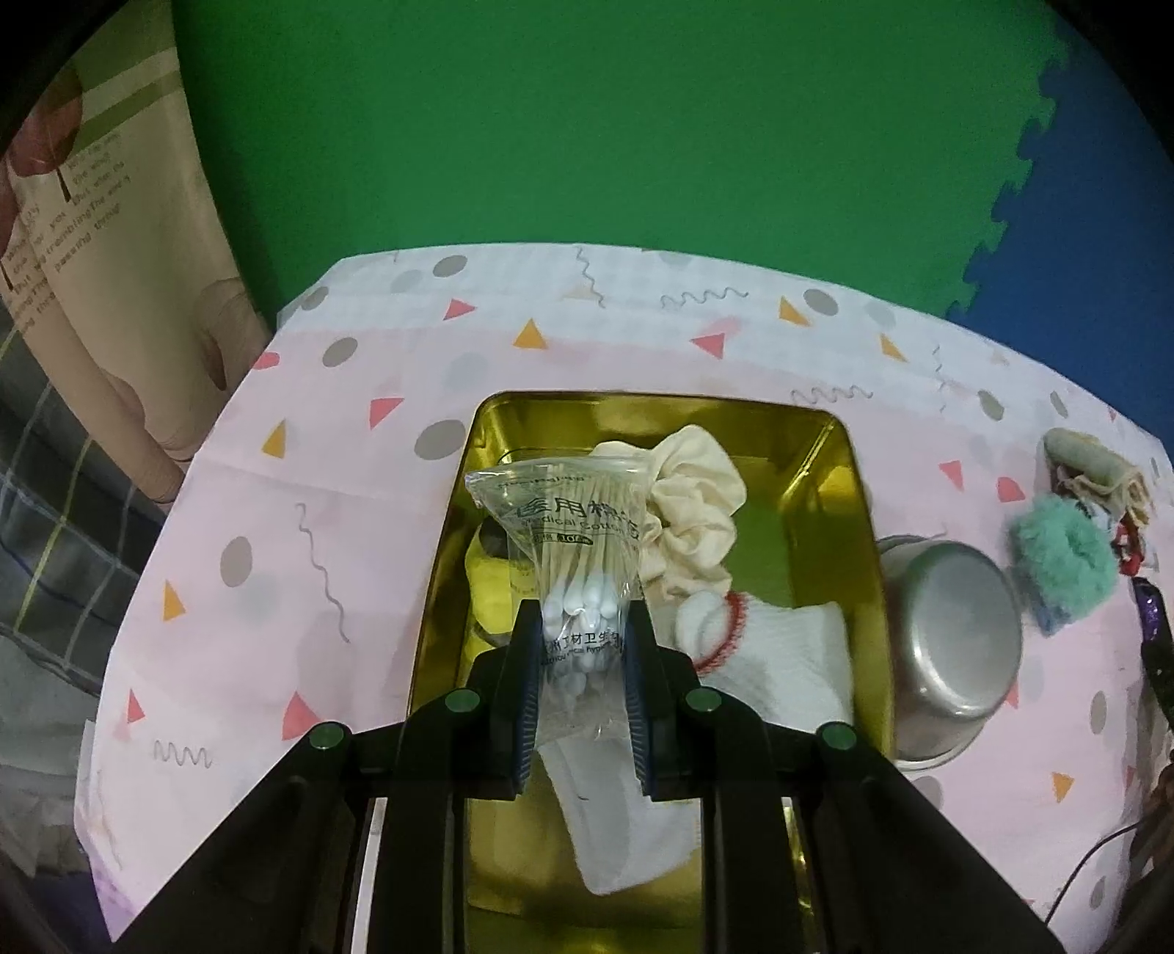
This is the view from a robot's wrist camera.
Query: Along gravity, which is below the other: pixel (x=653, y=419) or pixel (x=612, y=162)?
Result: Pixel (x=653, y=419)
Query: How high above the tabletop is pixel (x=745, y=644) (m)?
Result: 0.050 m
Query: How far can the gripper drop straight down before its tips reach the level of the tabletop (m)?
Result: 0.068 m
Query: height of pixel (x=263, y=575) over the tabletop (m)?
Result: 0.000 m
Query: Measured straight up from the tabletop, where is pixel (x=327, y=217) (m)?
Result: 0.046 m
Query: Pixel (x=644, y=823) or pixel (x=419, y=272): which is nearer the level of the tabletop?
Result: Pixel (x=419, y=272)
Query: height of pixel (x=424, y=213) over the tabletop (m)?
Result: 0.034 m
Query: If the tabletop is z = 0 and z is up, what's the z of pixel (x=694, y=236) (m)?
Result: 0.018 m
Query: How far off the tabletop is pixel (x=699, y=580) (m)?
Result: 0.022 m
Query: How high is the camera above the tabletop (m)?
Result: 0.199 m
